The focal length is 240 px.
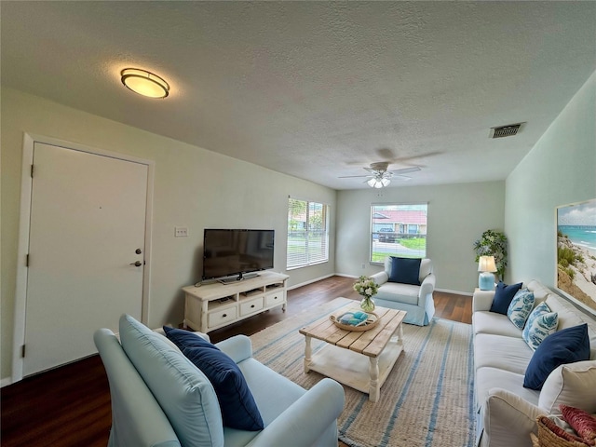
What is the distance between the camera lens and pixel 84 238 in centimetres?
242

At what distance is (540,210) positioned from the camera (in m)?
2.66

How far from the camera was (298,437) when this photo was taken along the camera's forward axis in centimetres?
100

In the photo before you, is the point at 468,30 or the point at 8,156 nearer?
the point at 468,30

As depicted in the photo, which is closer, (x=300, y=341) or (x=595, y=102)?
(x=595, y=102)

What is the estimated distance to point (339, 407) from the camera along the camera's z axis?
4.09 feet

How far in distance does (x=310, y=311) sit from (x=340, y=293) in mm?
1285

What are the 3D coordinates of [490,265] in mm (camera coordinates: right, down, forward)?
(3014, 664, 3785)

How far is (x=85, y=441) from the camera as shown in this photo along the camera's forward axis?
157 centimetres

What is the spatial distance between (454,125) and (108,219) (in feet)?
12.2

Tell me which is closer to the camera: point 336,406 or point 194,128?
point 336,406

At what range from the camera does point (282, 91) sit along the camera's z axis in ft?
6.26

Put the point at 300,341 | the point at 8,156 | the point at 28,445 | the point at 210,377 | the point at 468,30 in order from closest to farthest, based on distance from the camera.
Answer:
the point at 210,377
the point at 468,30
the point at 28,445
the point at 8,156
the point at 300,341

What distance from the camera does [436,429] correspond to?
5.52 ft

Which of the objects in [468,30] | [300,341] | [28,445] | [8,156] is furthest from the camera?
[300,341]

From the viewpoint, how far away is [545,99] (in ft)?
6.24

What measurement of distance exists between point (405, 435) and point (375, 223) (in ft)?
16.7

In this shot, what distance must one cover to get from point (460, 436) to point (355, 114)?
2.59m

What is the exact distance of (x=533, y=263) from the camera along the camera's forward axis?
9.53ft

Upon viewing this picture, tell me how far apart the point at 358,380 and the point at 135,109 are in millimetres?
3239

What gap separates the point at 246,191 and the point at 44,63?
2.67 meters

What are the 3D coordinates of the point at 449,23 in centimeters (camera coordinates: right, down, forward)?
(78, -103, 124)

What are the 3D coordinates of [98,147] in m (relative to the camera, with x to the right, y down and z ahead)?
(-2.08, -0.79, 2.51)
